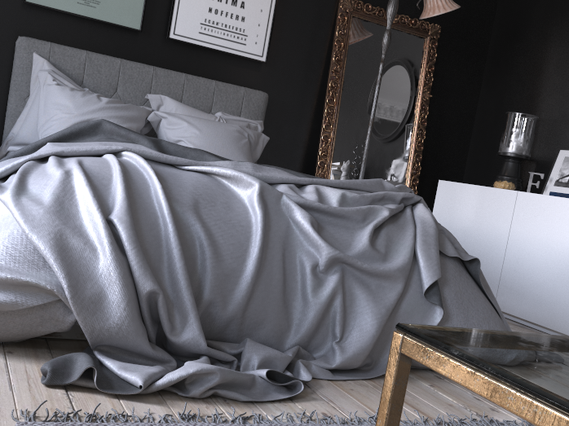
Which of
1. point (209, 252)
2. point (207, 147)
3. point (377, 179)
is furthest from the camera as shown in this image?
point (207, 147)

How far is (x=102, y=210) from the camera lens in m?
2.54

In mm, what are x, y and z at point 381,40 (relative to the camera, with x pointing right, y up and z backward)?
(798, 1423, -5980)

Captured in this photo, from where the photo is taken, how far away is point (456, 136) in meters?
6.47

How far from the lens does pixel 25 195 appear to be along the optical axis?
2529 millimetres

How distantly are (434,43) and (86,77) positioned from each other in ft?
9.69

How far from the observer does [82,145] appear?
2.99m

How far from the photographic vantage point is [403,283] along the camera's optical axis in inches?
115

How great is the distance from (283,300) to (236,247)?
28 centimetres

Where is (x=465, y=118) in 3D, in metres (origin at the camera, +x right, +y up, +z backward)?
(1.63, 0.85, -6.48)

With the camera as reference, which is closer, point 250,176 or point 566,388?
point 566,388

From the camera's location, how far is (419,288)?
9.83 ft

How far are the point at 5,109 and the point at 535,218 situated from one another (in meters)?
3.62

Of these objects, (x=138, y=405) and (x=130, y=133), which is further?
(x=130, y=133)

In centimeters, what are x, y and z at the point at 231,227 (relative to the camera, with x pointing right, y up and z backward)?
(-20, -6, -275)

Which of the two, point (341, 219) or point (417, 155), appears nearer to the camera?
point (341, 219)

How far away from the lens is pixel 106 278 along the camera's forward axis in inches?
93.5

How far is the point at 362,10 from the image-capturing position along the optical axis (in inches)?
232

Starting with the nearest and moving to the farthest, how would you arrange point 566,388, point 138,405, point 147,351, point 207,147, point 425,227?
point 566,388, point 138,405, point 147,351, point 425,227, point 207,147

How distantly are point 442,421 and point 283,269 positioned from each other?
2.71 feet

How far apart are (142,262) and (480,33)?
16.1ft

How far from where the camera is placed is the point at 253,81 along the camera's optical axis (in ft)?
18.5

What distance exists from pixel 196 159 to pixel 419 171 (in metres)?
3.30
